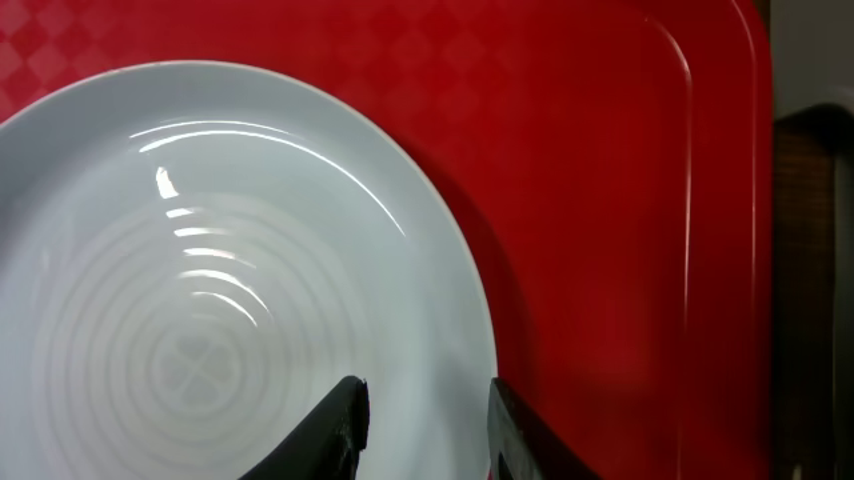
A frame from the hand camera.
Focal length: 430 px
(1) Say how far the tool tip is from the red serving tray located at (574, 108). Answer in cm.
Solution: 10.5 cm
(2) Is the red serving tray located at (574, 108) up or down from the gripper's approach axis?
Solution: up
